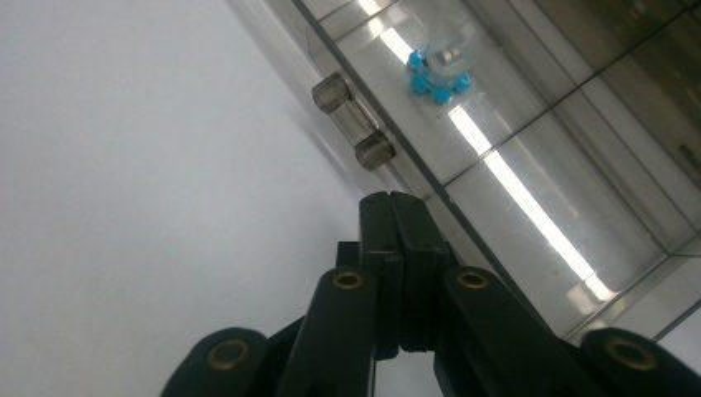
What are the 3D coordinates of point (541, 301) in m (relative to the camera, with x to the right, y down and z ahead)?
(0.072, 0.039, 0.135)

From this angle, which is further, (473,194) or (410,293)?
(473,194)

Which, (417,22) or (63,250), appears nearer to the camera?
(63,250)

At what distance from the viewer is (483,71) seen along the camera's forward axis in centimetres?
14.6

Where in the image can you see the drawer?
[531, 205]

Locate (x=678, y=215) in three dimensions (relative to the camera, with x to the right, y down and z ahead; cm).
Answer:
(13.0, 0.7, 14.1)

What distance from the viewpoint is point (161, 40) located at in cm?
14.0

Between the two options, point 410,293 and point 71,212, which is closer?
point 410,293

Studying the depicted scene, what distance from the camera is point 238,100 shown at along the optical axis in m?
0.138

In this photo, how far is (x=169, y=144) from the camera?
0.134 m

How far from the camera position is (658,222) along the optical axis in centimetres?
14.1

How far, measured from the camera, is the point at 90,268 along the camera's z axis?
12.5 cm

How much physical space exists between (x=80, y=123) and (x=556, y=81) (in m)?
0.187

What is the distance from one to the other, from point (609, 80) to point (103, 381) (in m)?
0.221

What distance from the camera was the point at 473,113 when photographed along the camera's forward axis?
143 mm

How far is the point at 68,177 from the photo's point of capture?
13.0 centimetres

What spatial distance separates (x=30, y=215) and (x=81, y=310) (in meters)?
0.039

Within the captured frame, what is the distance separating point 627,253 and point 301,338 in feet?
0.472
